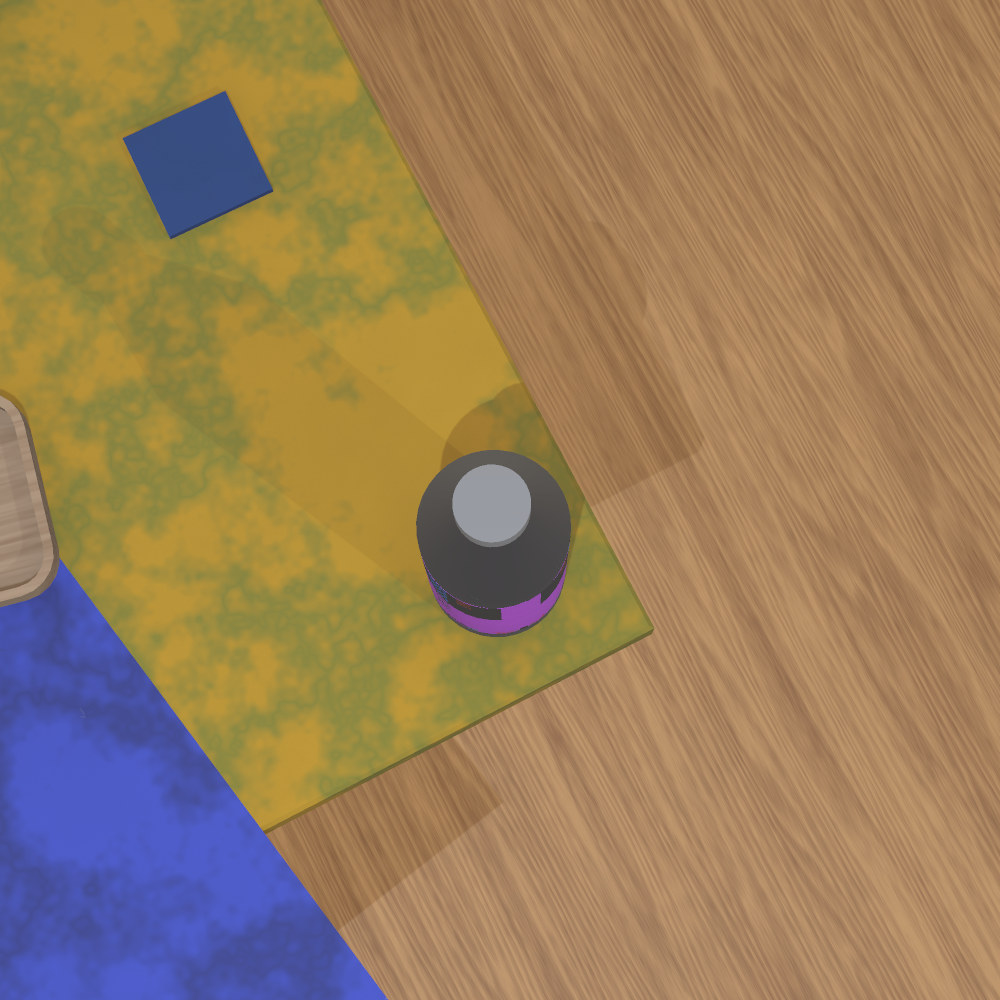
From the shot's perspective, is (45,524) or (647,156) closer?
(45,524)

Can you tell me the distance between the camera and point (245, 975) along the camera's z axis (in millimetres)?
1056

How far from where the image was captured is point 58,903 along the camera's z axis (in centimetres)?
106.2

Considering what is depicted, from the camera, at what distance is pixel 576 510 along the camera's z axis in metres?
1.089

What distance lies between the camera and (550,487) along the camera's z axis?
95.0cm

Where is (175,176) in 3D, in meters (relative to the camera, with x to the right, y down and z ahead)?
(-0.152, -0.152, 1.112)

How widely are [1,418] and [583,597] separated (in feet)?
0.923

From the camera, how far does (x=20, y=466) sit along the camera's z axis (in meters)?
1.092

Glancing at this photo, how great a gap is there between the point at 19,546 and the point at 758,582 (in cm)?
90.6

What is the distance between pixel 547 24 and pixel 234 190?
901 mm

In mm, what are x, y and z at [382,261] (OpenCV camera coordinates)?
(-55, -112, 1109)

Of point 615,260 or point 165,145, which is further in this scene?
point 615,260

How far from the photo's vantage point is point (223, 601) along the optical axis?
1.084 meters

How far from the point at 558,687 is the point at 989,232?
511 millimetres

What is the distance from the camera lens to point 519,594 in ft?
3.113

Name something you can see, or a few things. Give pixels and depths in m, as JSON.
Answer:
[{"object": "tile", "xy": [198, 165], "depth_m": 1.113}]

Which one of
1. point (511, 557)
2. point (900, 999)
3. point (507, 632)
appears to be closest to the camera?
point (511, 557)

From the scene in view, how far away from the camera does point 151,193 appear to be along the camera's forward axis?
1111mm
